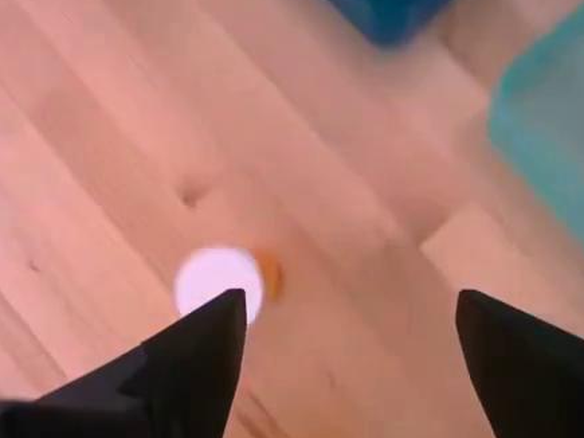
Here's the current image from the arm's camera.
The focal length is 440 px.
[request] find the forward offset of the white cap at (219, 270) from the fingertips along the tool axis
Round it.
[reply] 0.09 meters.
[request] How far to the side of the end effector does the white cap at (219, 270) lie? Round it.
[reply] Left 0.06 meters.
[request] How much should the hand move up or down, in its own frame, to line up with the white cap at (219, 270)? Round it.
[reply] Down 0.03 meters.
